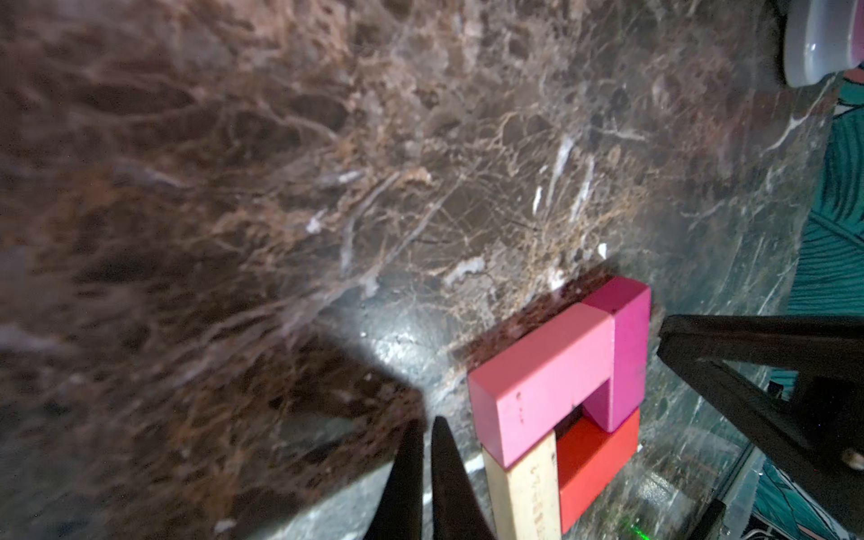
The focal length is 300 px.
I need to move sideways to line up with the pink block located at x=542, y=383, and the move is 3.9 cm right.
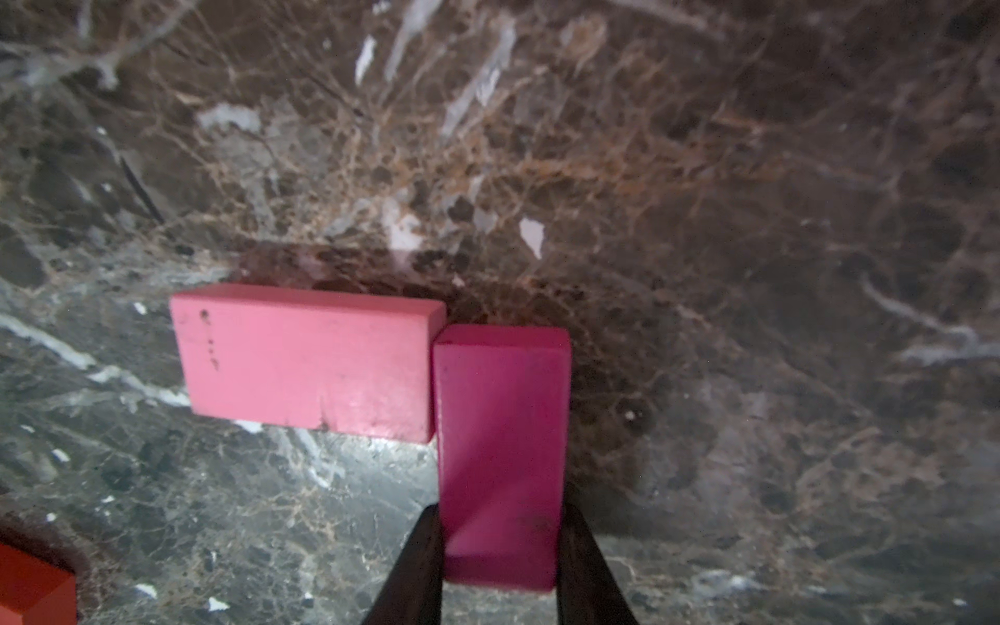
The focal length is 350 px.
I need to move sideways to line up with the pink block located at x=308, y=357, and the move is 4.2 cm left.
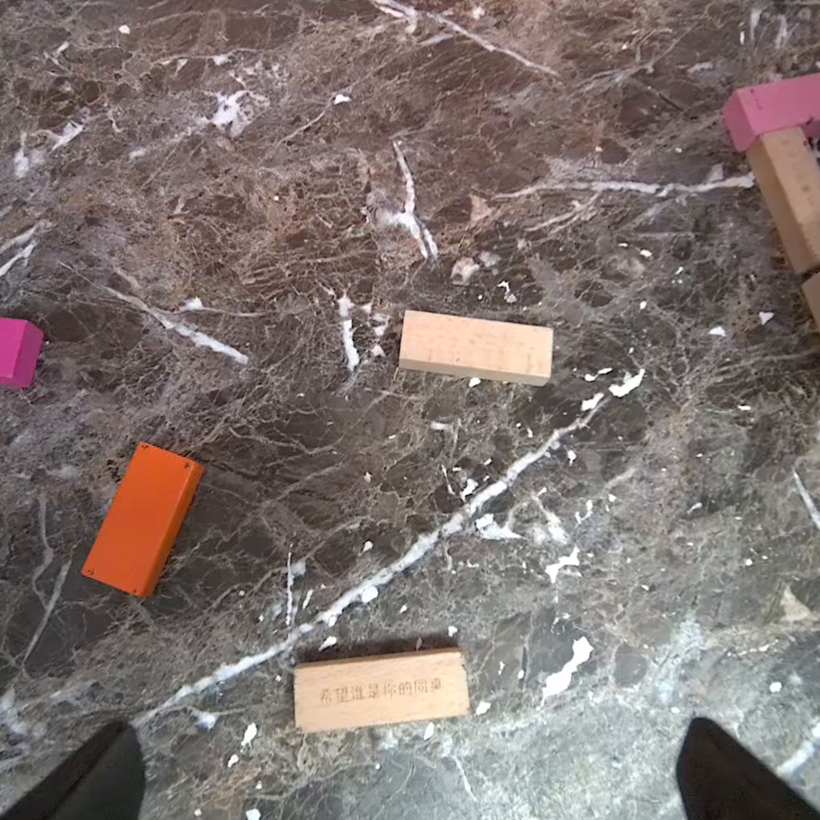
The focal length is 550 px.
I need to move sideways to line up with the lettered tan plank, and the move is 1.1 cm left.
